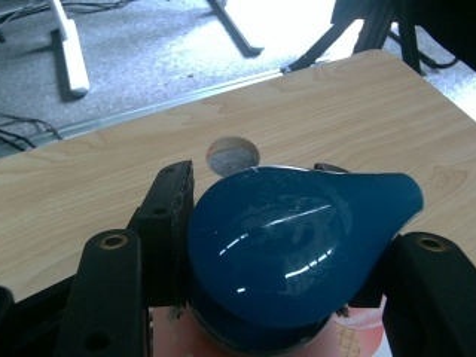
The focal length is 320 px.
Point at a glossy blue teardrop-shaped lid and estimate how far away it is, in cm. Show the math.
Pixel: (293, 228)
Opposite edges: (189, 241), (381, 253)
Size in pixels = sqrt((381 - 189)^2 + (253 - 241)^2) = 192 px
Actual size ≈ 4.5 cm
Distance from the camera = focal length * actual size / size in pixels = 320 * 4.5 / 192 = 7.5 cm
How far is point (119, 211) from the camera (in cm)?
26.9
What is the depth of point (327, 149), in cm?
30.8
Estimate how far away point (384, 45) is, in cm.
140.1
